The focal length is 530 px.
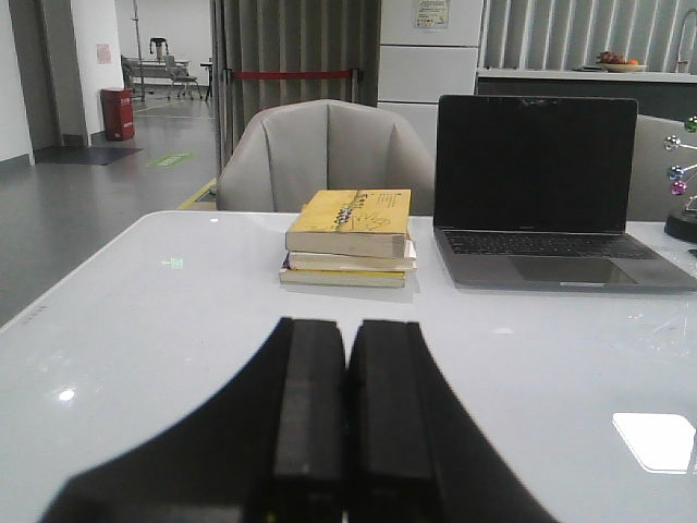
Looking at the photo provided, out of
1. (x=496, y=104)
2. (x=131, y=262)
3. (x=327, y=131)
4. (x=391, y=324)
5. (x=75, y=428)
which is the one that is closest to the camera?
(x=391, y=324)

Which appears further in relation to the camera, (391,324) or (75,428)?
(75,428)

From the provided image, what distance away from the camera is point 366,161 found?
3.875 ft

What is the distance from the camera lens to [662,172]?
103.0cm

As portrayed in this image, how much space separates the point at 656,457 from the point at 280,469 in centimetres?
40.6

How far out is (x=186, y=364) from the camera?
1.578ft

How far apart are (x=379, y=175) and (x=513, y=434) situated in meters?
0.822

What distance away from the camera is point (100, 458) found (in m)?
0.369

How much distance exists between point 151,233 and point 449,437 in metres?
0.801

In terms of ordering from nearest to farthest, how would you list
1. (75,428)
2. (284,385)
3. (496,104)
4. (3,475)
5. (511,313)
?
(284,385) < (3,475) < (75,428) < (511,313) < (496,104)

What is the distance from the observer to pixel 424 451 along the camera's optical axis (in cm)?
7.5

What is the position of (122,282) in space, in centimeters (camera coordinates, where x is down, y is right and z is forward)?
(5.5, -27.3, 64.7)

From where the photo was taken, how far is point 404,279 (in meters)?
0.640

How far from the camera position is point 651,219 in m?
1.041

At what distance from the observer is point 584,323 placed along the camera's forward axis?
0.573 metres

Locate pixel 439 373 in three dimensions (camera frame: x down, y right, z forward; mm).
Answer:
(24, 16, 96)

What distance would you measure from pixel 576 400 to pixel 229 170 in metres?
0.823

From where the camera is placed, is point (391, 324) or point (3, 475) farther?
point (3, 475)

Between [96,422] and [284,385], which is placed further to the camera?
[96,422]

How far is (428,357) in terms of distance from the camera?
0.329 ft

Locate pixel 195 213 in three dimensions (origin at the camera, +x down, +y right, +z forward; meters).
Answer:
(-0.042, -0.266, 0.924)

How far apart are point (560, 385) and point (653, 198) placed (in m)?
0.733

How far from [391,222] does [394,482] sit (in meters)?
0.598
